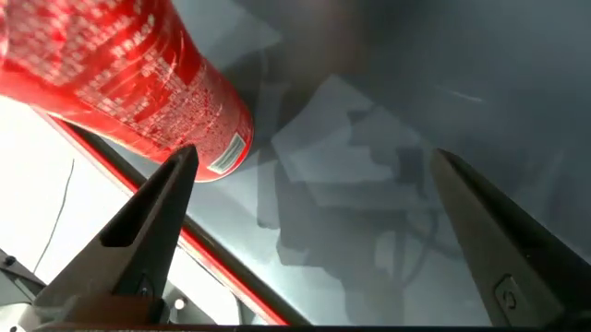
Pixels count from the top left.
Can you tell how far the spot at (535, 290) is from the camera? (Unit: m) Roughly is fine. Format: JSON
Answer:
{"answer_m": 0.07}
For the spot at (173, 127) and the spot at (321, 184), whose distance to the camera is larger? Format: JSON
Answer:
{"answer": "spot at (321, 184)"}
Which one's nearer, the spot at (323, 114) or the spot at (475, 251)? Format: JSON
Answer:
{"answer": "spot at (475, 251)"}
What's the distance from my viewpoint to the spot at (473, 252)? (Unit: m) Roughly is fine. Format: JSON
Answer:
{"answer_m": 0.09}
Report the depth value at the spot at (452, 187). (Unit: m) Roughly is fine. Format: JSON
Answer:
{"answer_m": 0.11}
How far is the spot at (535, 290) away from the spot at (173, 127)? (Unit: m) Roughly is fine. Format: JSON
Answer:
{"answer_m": 0.12}
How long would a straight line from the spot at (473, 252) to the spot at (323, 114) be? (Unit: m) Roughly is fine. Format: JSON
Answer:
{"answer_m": 0.16}
